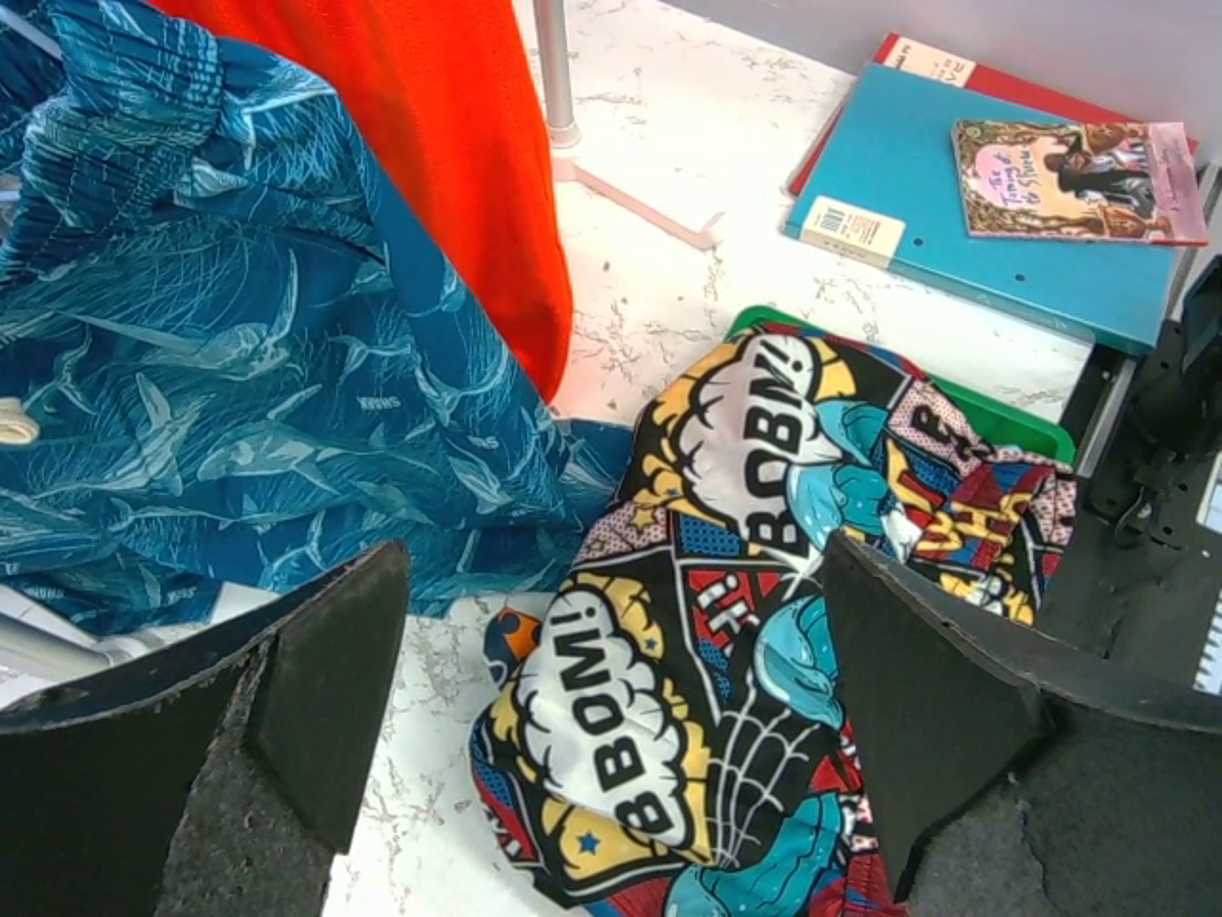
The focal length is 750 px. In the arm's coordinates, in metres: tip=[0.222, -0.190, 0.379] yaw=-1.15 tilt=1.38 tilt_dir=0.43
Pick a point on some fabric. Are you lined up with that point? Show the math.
Fabric: pixel (663, 755)
Where the gripper would land if lowered straight down: (646, 742)
Gap right in the picture ≈ 0.008 m
Gap up in the picture ≈ -0.006 m
Picture right, in the arm's axes = (cos(yaw), sin(yaw)) = (cos(-1.15), sin(-1.15)) = (0.408, -0.913)
Picture up, in the arm's axes = (-sin(yaw), cos(yaw)) = (0.913, 0.408)
Move = gap right × picture right + gap up × picture up = 0.008 × (0.408, -0.913) + (-0.006) × (0.913, 0.408) = (-0.002, -0.010) m
Target = tip + move = (0.222, -0.190) + (-0.002, -0.010) = (0.220, -0.200) m
Distance to move = √((-0.002)² + (-0.010)²) = 0.010 m
Lined up (within 0.02 m)? 0.010 < 0.02, so yes
